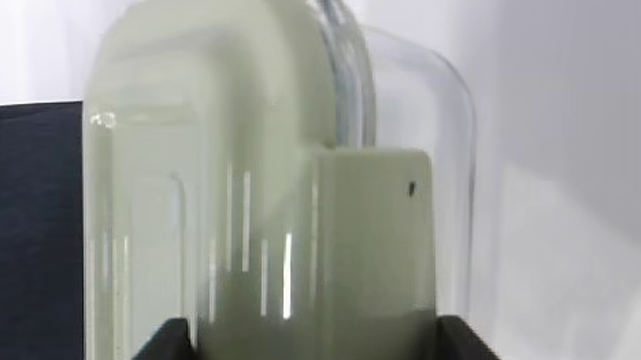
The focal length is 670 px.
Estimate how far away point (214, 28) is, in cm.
11.2
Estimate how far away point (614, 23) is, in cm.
15.9
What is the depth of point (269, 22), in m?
0.104
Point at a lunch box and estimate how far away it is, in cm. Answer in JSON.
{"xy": [245, 164], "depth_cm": 10.4}
